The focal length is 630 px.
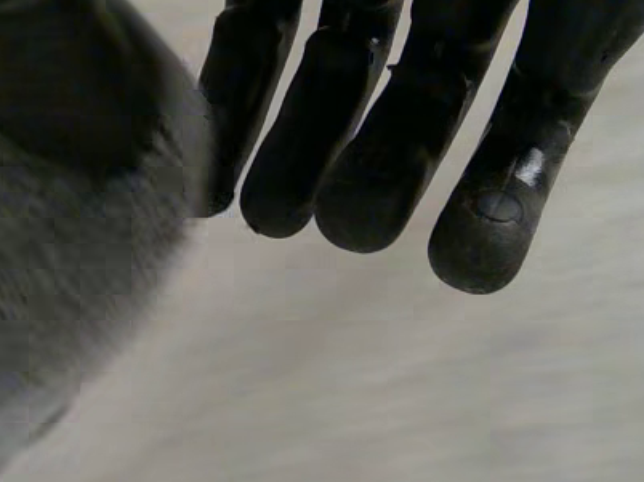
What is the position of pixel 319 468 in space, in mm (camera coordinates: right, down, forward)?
(-2, 186, 505)

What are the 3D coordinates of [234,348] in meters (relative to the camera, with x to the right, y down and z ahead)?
(-0.078, 0.095, 0.553)

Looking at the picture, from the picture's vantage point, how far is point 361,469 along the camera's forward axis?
501 mm

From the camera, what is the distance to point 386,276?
562mm

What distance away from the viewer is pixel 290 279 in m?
0.57

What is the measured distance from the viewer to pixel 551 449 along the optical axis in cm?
48.9

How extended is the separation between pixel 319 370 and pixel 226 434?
97mm

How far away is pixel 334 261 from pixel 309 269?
0.02m

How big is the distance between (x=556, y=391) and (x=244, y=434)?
25.7cm

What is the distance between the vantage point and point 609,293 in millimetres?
530

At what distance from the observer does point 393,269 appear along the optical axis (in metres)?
0.56

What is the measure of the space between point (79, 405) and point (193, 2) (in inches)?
17.72

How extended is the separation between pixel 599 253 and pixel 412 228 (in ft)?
0.51

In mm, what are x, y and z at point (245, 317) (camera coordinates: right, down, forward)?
(-69, 69, 563)

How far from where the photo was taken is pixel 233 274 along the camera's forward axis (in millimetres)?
581

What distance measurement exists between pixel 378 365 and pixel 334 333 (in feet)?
0.16

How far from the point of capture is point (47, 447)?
0.54 meters

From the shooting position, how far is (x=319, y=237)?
58.3 centimetres
